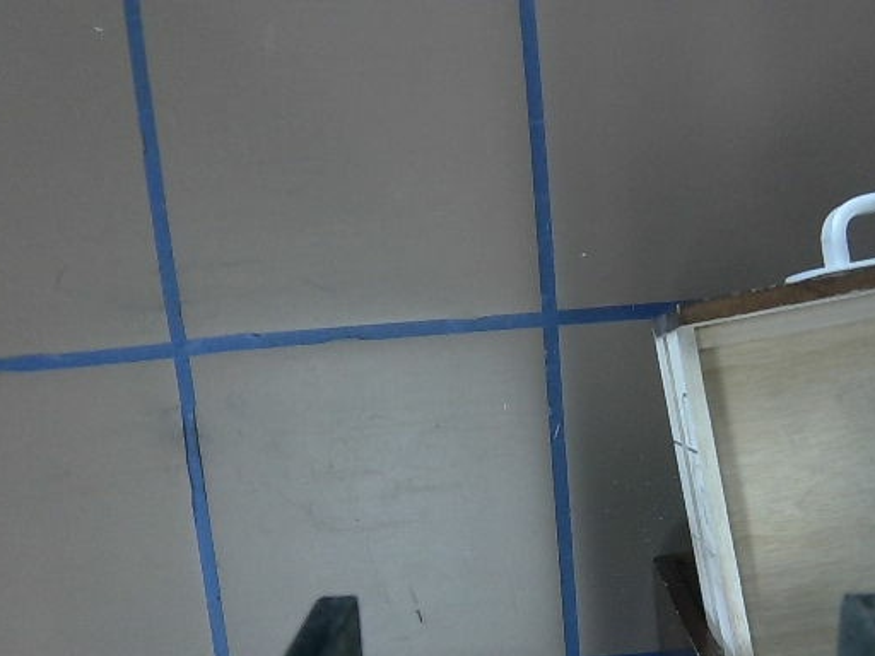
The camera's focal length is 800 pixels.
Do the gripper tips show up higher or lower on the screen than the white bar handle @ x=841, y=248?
In the image, the gripper tips appear lower than the white bar handle @ x=841, y=248.
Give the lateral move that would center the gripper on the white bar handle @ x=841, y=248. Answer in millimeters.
It comes to 121 millimeters right.
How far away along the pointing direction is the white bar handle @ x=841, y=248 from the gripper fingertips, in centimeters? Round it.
Looks like 23 centimeters.
